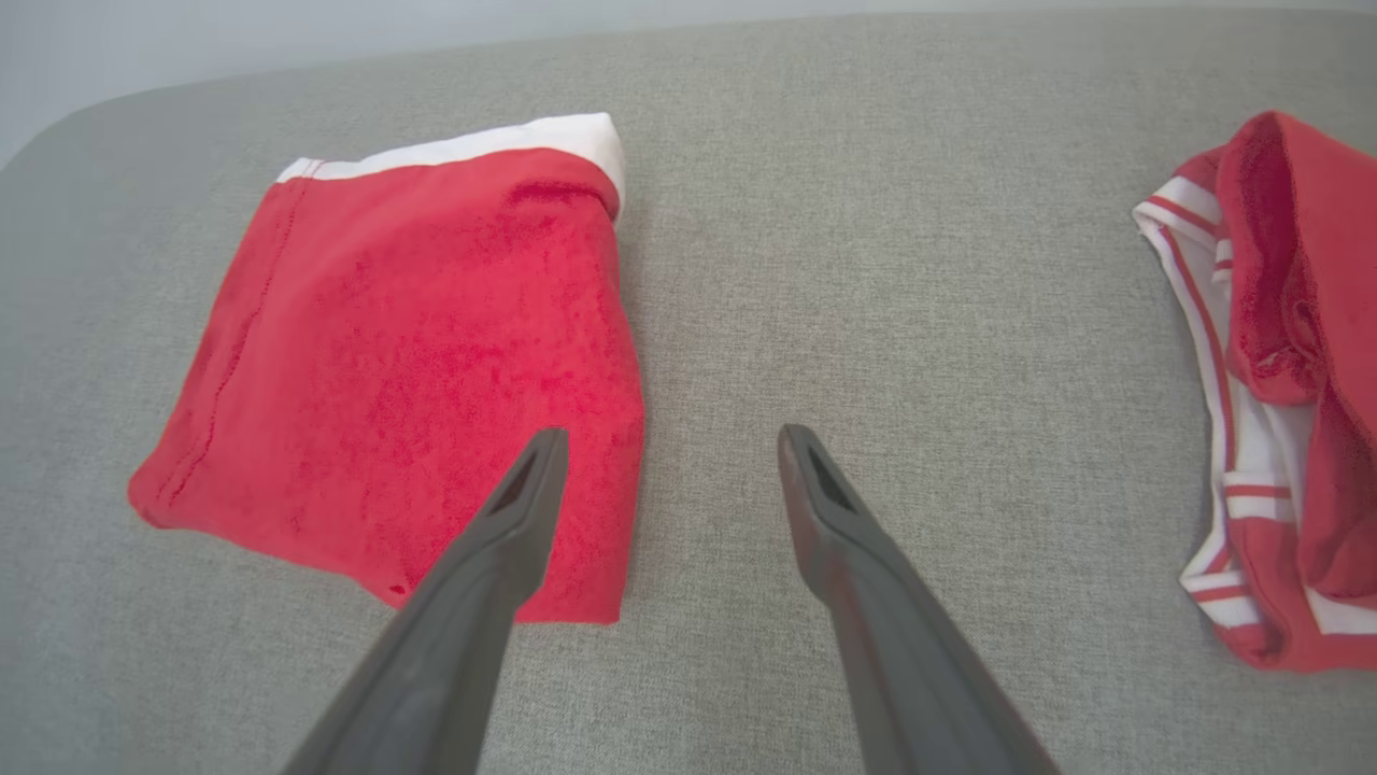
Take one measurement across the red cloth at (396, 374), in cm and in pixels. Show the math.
True size ≈ 16.5 cm
Edge pixels: (370, 591), (424, 146)
Apparent size = sqrt((424 - 370)^2 + (591 - 146)^2) = 448 px
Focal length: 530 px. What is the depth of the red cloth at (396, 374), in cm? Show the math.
Depth = focal length * true size / apparent size = 530 * 16.5 / 448 = 19.5 cm
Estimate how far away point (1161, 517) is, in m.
0.17
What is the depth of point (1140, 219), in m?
0.21
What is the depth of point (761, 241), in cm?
23.0
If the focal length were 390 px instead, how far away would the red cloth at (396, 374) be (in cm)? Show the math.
Depth = focal length * true size / apparent size = 390 * 16.5 / 448 = 14.4 cm
